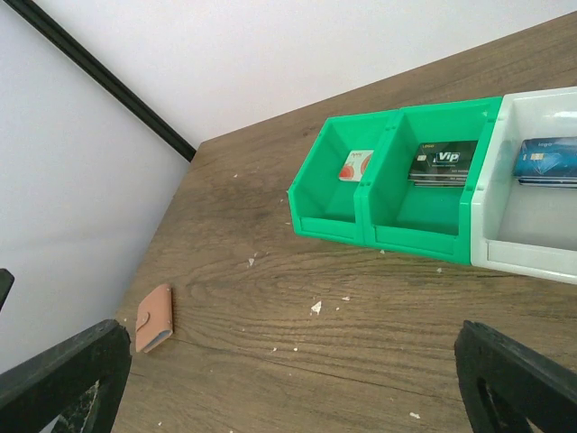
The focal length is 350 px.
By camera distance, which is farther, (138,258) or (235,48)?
(138,258)

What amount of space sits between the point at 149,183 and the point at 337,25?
591 millimetres

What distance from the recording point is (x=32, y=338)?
26.59 inches

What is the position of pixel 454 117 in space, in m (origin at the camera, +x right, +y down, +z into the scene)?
(0.201, -0.118, 0.419)

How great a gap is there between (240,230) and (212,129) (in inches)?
15.39

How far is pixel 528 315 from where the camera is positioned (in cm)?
32.3

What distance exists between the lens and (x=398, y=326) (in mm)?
386

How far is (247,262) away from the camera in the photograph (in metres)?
0.588

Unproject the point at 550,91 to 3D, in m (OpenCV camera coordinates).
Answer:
(0.262, -0.124, 0.346)

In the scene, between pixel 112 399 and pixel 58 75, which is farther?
pixel 58 75

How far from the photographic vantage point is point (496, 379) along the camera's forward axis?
0.253 feet

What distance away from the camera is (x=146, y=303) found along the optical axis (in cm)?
67.5

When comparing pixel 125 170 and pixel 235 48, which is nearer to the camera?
pixel 235 48

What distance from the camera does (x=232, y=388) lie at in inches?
18.32

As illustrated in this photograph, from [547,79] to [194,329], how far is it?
61.7 cm

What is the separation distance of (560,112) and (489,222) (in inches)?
5.44

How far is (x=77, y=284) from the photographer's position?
0.748m
